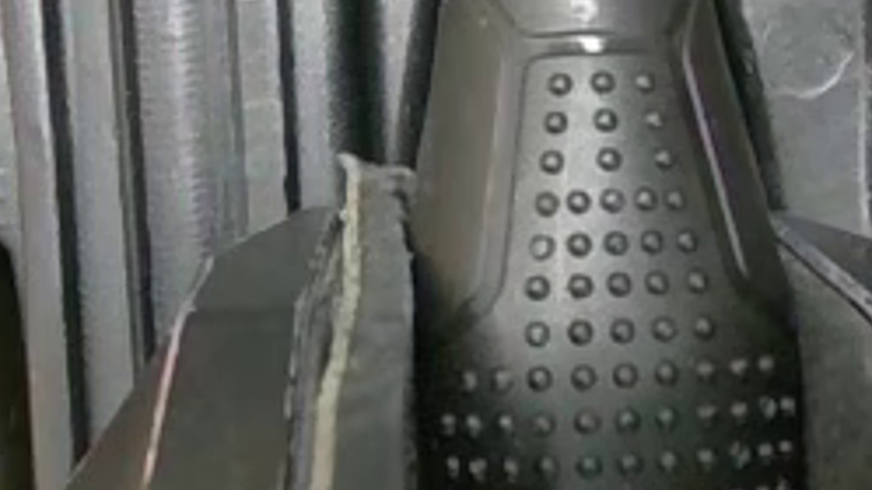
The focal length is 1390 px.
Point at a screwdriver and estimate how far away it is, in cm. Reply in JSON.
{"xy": [611, 386], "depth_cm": 8.0}
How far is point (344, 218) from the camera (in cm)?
9.1
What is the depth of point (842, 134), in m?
0.106
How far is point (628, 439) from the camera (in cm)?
7.9
